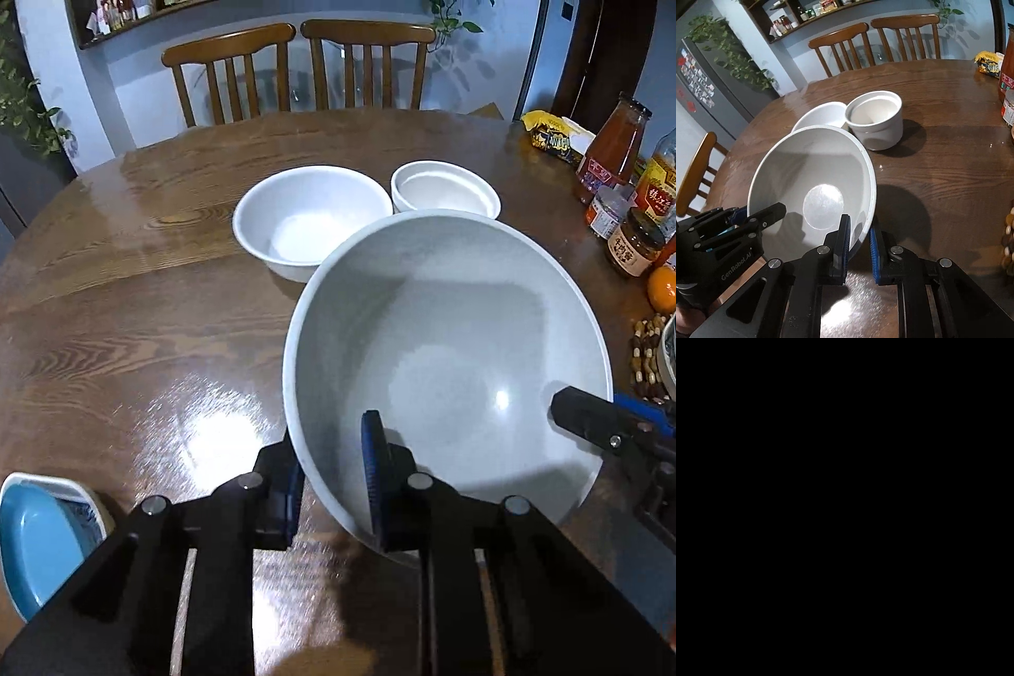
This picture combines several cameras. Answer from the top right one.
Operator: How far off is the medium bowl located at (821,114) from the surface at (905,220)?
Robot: 245 mm
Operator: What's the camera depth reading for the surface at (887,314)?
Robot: 117 mm
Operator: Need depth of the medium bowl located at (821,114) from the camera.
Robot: 305 mm
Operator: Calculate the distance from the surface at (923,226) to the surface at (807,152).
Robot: 157 mm
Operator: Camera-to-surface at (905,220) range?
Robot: 172 mm
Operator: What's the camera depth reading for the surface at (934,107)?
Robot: 249 mm
